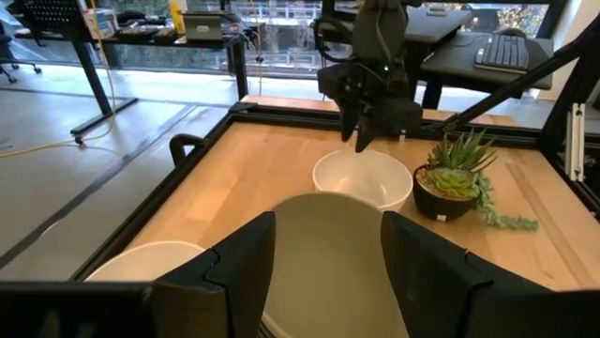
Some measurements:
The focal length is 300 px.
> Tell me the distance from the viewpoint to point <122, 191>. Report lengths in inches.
Roughly 75.0 in from the viewpoint.
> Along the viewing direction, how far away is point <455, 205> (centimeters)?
Around 45.0 cm.
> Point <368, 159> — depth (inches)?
About 20.6 in from the camera.
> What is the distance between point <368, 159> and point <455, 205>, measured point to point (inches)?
Just about 6.0 in.
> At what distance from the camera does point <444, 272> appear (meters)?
Point <444, 272> sits about 0.067 m away.
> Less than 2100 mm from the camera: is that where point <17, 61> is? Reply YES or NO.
NO
